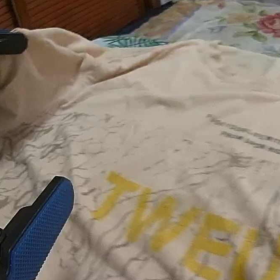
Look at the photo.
Estimate the extra distance from the camera to the sleeve @ (19, 82) compared with pixel (113, 175). Use metres.
Answer: 0.042
does pixel (151, 224) sit closer to the lens than the peach T-shirt @ (231, 120) does
Reply YES or NO.
Answer: YES.
The peach T-shirt @ (231, 120) to the sleeve @ (19, 82), how far, in metres?
Answer: 0.219
